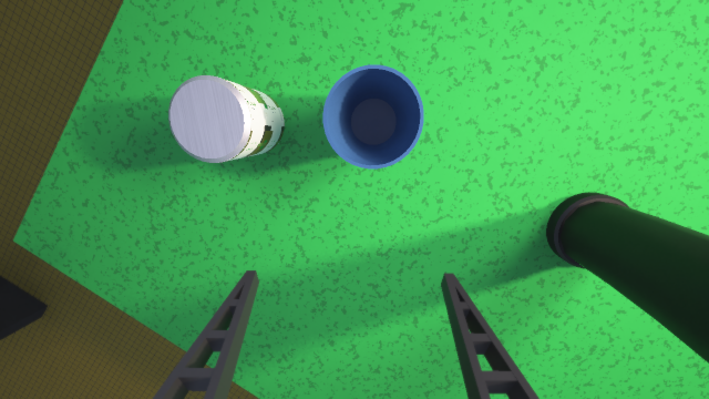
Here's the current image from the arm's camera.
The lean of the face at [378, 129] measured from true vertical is 90 degrees.
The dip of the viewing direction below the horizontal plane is 77 degrees.
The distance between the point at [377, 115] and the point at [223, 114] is 16.9 centimetres.
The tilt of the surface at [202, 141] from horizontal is 0 degrees.
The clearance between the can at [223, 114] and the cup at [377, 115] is 6.4 centimetres.
